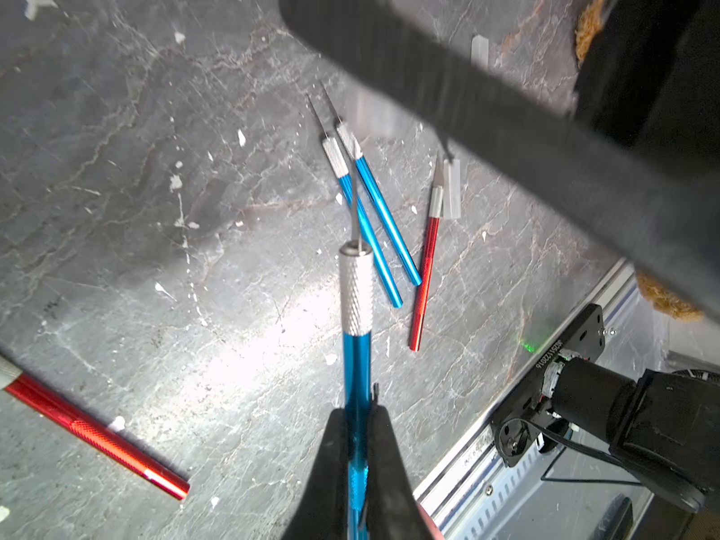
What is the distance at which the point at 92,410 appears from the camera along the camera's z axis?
0.14m

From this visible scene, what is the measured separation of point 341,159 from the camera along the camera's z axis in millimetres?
170

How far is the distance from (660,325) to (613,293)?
0.20 meters

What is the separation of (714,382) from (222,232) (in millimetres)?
360

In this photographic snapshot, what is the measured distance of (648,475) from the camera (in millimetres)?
237

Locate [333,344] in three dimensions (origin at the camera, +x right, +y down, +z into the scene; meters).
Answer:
(-0.017, 0.045, 0.198)

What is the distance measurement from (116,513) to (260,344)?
100 mm

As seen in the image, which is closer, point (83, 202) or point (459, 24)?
point (83, 202)

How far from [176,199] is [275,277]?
60 millimetres

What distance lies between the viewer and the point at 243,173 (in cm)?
15.3

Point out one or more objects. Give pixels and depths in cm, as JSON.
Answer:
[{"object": "bare blue knife", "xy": [355, 299], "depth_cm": 7.7}]

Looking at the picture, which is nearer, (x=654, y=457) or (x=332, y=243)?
(x=332, y=243)

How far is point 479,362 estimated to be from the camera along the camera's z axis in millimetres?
279

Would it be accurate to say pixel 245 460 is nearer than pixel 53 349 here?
No

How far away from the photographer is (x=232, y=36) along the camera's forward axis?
13.9cm

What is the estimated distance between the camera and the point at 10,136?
0.365ft

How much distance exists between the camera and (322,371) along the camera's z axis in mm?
197

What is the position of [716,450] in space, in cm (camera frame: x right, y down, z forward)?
(24.2, 11.4, 21.0)
